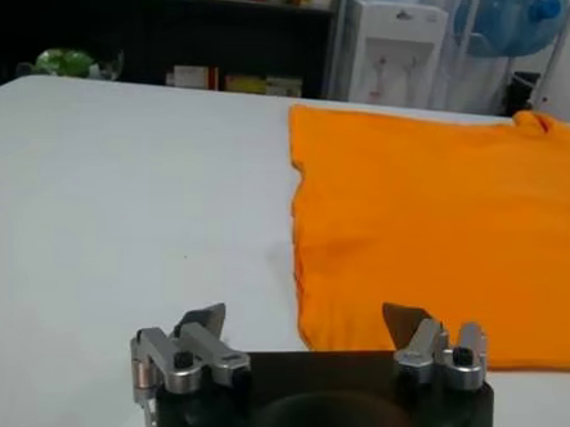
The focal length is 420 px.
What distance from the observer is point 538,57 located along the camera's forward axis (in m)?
1.78

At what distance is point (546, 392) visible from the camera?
22.1cm

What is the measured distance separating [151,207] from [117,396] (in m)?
0.18

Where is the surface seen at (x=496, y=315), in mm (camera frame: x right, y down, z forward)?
(134, 65, 265)

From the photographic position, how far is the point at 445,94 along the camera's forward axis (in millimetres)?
1886

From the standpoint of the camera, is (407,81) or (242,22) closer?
(407,81)

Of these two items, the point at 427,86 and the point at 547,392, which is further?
the point at 427,86

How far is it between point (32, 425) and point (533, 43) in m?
1.63

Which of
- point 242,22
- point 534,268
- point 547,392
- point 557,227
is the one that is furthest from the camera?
point 242,22

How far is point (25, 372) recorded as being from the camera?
0.686 feet

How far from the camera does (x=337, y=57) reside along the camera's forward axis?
64.34 inches

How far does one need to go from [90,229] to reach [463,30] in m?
1.56

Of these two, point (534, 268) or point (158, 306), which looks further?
point (534, 268)

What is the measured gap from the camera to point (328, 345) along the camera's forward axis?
232 millimetres

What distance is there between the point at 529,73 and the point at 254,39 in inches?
45.75

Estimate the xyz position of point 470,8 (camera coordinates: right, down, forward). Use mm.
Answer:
(639, -707, 1437)

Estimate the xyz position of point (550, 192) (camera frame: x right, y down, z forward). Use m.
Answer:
(0.275, -0.022, 0.433)

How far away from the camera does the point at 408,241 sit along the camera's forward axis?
0.33 metres

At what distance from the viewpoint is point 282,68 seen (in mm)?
1776

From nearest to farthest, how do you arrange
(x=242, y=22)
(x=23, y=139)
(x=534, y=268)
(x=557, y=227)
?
(x=534, y=268) → (x=557, y=227) → (x=23, y=139) → (x=242, y=22)

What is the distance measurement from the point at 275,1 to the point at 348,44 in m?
0.33

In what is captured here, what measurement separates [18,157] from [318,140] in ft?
1.02

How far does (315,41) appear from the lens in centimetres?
171.9
